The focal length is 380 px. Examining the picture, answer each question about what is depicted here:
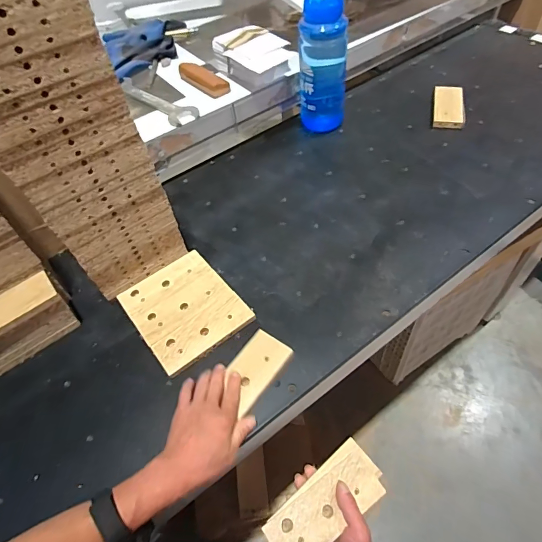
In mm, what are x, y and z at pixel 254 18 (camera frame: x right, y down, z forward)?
(-46, -719, 1105)

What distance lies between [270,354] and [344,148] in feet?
1.79

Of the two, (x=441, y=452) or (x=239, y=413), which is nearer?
(x=239, y=413)

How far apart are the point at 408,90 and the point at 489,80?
206mm

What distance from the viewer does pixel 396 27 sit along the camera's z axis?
984 mm

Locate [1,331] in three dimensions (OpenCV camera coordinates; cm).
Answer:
(-40.6, 9.1, 57.6)

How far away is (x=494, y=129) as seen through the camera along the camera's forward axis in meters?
0.88

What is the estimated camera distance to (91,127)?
0.48 metres

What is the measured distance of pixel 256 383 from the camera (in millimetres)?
558

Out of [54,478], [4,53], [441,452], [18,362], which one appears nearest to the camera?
[4,53]

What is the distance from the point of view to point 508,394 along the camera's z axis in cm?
138.2

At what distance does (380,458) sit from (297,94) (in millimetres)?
1166

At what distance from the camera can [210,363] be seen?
0.60m

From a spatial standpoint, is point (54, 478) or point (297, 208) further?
point (297, 208)

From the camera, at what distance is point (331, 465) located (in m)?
0.53

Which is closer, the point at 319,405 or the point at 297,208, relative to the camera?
the point at 297,208

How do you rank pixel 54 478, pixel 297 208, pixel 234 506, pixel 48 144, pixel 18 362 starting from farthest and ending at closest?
pixel 234 506 > pixel 297 208 > pixel 18 362 > pixel 54 478 > pixel 48 144

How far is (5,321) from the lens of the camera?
0.58 m

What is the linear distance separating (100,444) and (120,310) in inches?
8.60

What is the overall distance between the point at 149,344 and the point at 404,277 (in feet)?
1.47

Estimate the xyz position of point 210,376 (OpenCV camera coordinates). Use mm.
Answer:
(-88, 155, 558)

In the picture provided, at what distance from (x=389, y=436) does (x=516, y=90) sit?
1.12 meters

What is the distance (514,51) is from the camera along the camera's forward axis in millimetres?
1060
